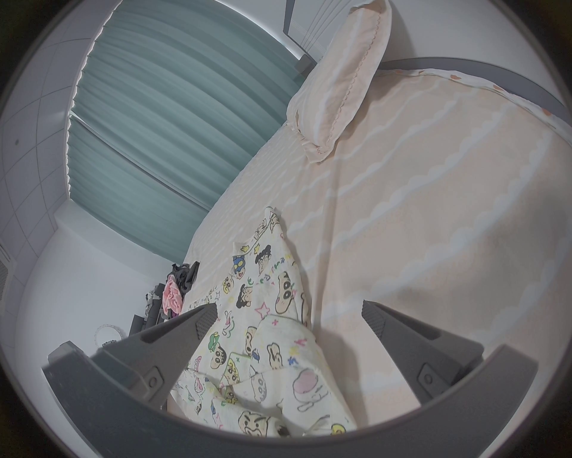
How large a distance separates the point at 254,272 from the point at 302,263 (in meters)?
0.107

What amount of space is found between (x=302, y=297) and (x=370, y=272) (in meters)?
0.078

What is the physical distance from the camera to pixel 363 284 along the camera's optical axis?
0.138m

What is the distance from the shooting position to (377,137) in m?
0.211

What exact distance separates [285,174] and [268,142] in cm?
70.7

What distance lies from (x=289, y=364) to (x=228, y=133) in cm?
157.0

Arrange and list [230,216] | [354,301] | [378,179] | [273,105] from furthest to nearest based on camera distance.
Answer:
[273,105] > [230,216] > [378,179] > [354,301]

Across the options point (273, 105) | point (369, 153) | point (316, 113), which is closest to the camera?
point (369, 153)

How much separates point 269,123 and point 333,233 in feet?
4.579

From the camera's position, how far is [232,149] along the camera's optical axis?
1317 millimetres

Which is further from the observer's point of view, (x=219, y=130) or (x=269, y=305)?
(x=219, y=130)

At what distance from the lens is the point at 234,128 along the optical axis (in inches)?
46.67

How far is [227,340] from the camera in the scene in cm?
23.2

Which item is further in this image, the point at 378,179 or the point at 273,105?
the point at 273,105

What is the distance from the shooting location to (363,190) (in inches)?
7.53

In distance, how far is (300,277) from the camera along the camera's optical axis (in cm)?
18.8

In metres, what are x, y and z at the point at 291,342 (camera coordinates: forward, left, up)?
(0.124, -0.005, -0.105)

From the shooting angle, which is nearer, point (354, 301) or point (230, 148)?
point (354, 301)

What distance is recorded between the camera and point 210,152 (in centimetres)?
130.3

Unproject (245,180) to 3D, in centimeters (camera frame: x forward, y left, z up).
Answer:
(82.0, 22.6, 27.4)

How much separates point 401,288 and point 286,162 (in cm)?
43.9

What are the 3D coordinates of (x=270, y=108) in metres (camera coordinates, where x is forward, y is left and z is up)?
(1.116, 0.134, 1.041)

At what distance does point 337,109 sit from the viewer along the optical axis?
26.9 centimetres
